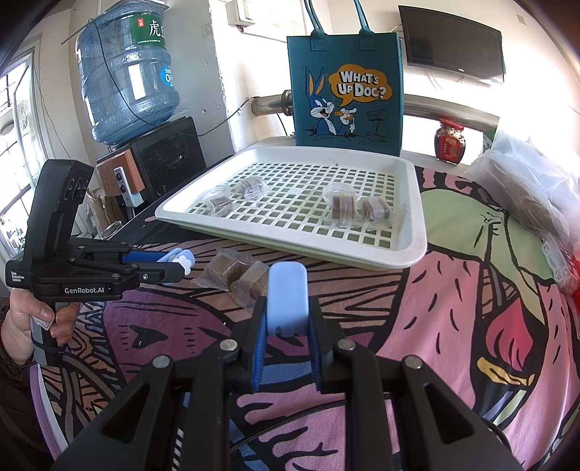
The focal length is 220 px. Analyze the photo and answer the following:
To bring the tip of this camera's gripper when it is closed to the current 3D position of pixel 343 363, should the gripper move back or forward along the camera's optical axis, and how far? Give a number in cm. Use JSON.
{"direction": "back", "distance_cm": 5.9}

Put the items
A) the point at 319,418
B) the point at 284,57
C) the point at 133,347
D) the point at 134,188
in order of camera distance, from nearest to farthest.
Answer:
the point at 319,418
the point at 133,347
the point at 134,188
the point at 284,57

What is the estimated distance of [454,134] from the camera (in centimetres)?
35.1

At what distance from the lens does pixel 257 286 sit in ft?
0.559

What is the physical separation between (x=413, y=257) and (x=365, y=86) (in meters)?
0.421

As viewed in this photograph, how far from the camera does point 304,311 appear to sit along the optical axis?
0.339 ft

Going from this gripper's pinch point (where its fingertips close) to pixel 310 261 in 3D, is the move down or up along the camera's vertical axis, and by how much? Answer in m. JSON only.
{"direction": "up", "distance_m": 0.021}

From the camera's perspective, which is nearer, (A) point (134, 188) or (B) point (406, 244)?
(B) point (406, 244)

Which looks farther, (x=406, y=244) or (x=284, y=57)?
(x=284, y=57)

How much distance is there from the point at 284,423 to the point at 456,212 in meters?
0.313

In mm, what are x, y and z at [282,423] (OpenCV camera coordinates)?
(-3, 108, 102)

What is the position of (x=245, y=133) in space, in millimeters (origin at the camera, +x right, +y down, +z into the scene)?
(-123, -329, 591)

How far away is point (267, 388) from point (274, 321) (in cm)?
6.1

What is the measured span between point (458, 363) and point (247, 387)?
0.148 meters

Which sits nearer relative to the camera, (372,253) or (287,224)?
(372,253)

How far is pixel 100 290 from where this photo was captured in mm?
111

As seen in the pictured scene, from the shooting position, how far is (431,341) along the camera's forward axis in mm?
127

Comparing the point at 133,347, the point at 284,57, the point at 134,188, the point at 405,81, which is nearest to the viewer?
the point at 133,347

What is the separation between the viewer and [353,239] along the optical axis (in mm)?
207

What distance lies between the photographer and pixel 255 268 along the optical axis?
0.183 m

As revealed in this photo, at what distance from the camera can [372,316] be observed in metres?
0.155

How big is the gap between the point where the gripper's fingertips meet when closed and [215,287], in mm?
78

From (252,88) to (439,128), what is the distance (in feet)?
1.757

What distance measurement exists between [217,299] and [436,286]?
196mm

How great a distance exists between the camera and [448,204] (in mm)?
257

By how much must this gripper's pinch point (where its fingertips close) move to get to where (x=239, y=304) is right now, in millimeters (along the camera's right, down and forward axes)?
(-41, 13, 49)

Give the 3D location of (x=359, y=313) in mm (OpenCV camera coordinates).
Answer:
(55, 53, 159)
